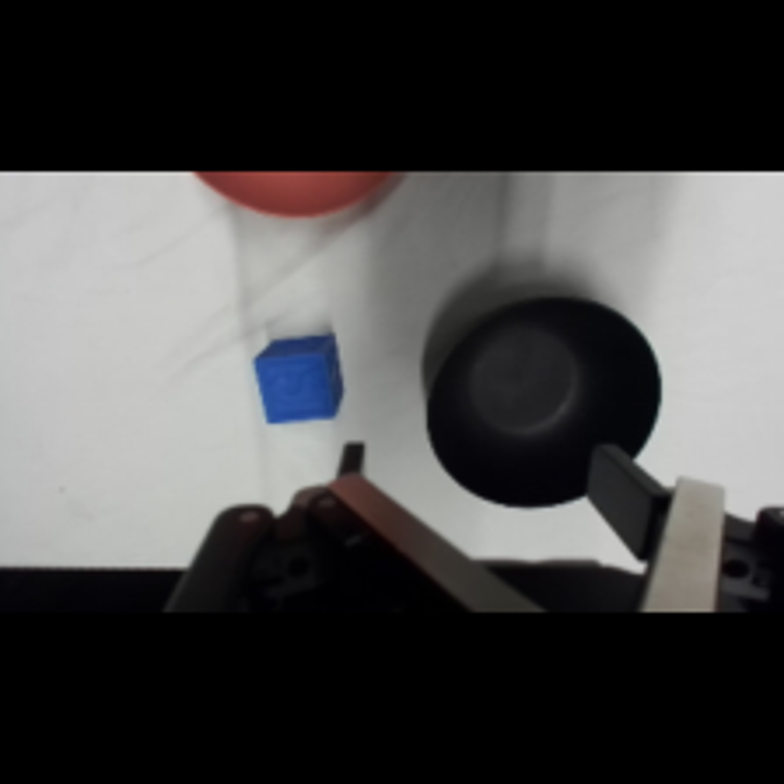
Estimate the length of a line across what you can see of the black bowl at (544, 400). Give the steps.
Real size ≈ 17.6 cm
Edge pixels: (428, 402), (659, 402)
Size in the image = 659 - 428 = 231 px
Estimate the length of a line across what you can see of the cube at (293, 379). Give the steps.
Real size ≈ 6.0 cm
Edge pixels: (261, 384), (337, 374)
Size in the image = √((337 - 261)² + (384 - 374)²) = 77 px
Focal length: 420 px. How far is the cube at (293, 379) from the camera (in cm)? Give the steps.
Distance = focal length × real size / size in the image = 420 × 6.0 / 77 = 32.7 cm
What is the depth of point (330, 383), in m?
0.336
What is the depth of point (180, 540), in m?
0.450
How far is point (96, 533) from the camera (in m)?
0.447
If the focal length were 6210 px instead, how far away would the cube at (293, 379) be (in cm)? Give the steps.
Distance = focal length × real size / size in the image = 6210 × 6.0 / 77 = 483.9 cm
